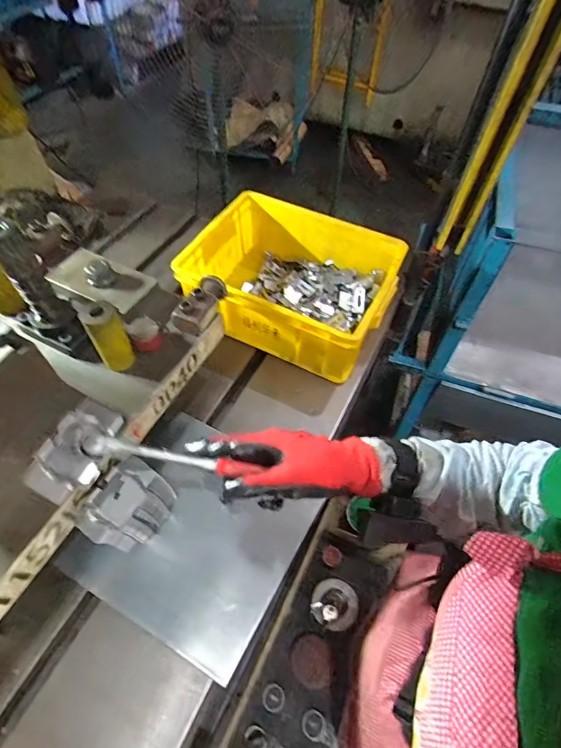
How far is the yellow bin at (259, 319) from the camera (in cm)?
74.2
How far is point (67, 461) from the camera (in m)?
0.356
